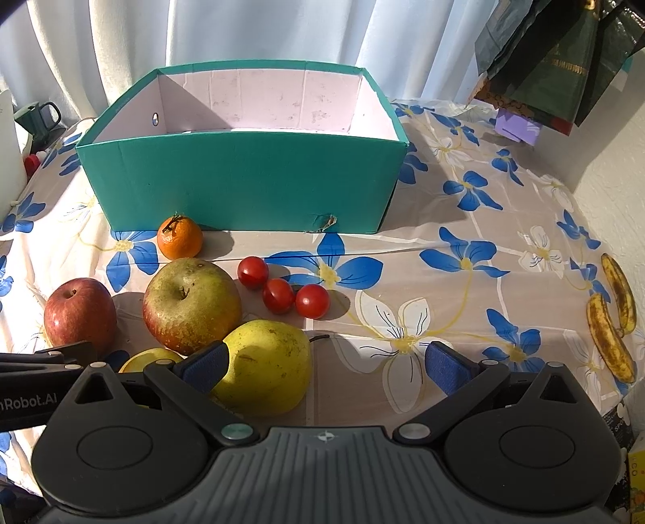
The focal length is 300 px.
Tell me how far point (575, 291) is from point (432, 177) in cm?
25.6

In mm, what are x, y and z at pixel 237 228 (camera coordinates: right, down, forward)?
(-83, -41, 273)

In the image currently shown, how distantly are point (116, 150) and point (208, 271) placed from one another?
0.132 metres

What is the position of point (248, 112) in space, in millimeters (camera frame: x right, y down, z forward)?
(-107, -220, 366)

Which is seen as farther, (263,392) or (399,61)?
(399,61)

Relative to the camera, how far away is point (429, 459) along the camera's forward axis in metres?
0.046

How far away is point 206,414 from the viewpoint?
0.061m

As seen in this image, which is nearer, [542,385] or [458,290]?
[542,385]

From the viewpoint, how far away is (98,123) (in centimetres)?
19.9

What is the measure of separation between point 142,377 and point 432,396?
0.204 metres

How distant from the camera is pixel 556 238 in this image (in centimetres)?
35.3

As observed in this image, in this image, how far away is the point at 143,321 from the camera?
0.212 metres

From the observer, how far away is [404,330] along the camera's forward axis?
0.239 metres

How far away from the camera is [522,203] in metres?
0.386

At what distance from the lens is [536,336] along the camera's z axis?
0.253m

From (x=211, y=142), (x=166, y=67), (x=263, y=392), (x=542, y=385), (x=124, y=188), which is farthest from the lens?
(x=166, y=67)

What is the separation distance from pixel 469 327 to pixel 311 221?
175 millimetres

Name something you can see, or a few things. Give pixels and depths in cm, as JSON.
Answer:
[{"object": "red-green apple", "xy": [192, 304], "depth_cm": 16.9}, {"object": "mandarin", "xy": [179, 238], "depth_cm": 22.6}, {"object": "yellow pear", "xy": [266, 367], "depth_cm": 15.6}, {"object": "table", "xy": [376, 275], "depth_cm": 26.9}, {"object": "red apple", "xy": [79, 312], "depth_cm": 15.3}]
